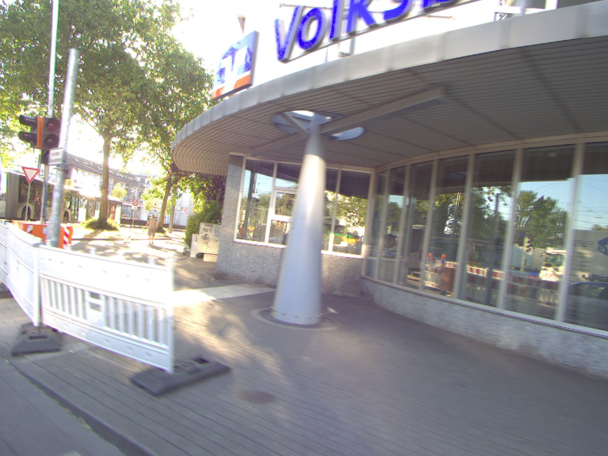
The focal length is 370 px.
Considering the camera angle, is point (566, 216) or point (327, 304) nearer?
point (566, 216)

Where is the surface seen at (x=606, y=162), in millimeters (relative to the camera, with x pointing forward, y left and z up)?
(5399, -4115, 852)

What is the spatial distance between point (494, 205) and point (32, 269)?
22.0 ft

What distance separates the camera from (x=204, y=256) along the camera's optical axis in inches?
542

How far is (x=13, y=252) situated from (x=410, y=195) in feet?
22.5

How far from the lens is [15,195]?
816 inches

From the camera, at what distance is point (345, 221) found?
30.4 feet

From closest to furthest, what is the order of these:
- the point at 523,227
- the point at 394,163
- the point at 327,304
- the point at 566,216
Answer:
the point at 566,216
the point at 523,227
the point at 327,304
the point at 394,163

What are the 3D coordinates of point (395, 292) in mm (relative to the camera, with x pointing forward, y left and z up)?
(7633, -1830, -1238)

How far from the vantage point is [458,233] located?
684 centimetres

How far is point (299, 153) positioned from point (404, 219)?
268 cm

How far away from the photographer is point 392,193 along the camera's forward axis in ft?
27.4

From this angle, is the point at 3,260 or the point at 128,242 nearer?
the point at 3,260

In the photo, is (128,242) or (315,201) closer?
(315,201)

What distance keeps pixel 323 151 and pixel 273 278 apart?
152 inches

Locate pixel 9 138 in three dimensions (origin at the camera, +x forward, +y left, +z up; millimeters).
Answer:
(42803, 35018, 10294)

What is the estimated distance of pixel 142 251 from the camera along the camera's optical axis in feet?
46.9

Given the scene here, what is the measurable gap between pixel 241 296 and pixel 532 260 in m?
5.05

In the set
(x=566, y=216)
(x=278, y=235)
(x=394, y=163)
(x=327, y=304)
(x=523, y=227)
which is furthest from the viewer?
(x=278, y=235)

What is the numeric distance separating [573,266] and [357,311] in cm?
350

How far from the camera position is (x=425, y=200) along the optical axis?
25.1 ft

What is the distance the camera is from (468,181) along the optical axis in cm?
689

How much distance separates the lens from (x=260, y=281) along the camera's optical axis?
29.8 feet
